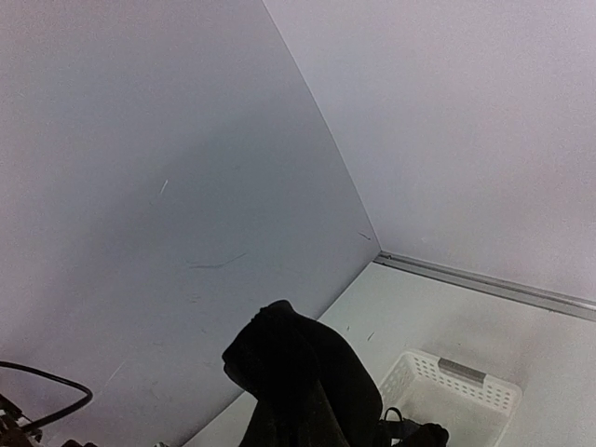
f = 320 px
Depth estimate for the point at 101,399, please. about 487 mm
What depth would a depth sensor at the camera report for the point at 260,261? about 654 mm
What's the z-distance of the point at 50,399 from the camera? about 426 mm
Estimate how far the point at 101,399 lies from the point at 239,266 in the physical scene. about 399 mm
